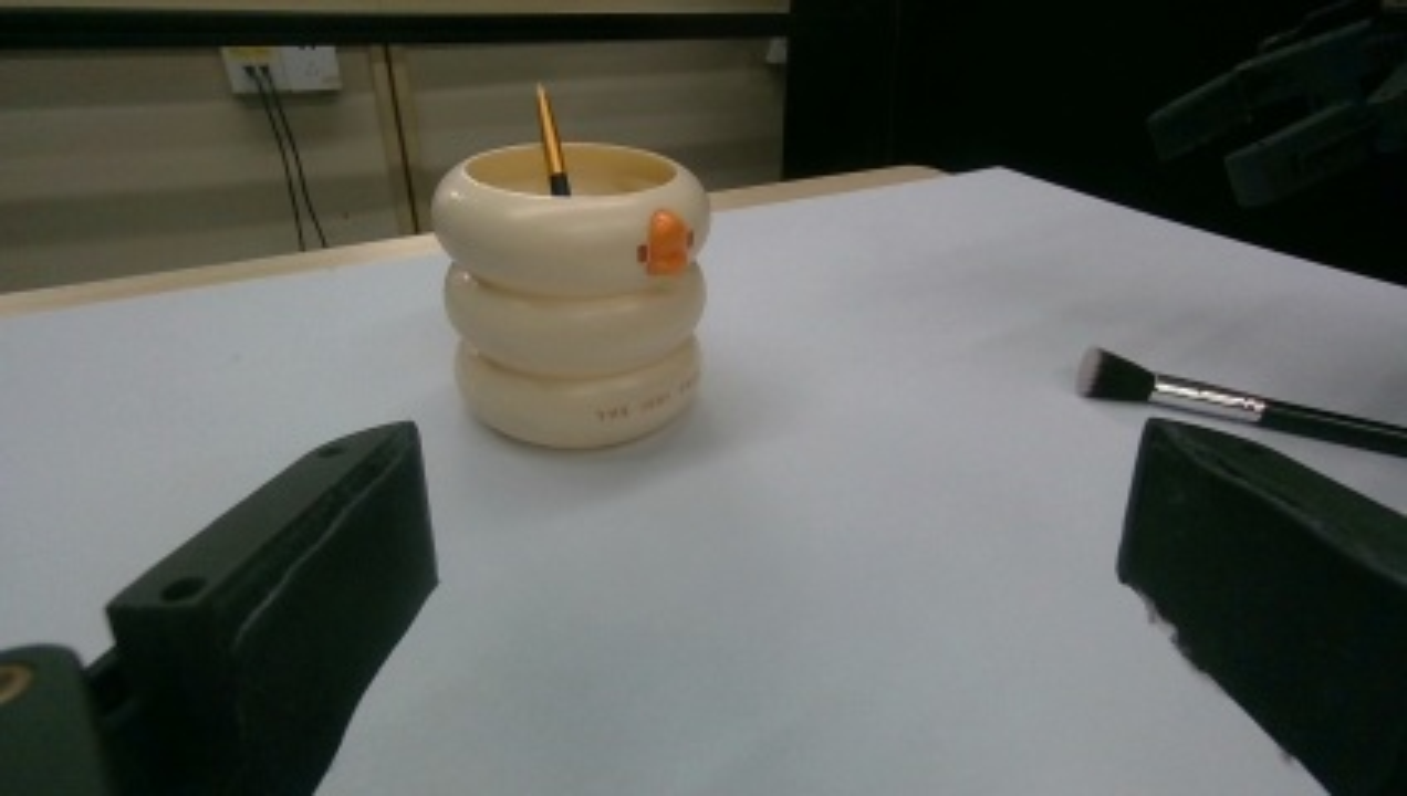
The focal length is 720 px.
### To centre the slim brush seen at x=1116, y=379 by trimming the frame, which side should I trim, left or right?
Left.

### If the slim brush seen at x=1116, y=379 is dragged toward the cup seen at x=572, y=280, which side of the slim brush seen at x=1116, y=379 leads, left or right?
Left.

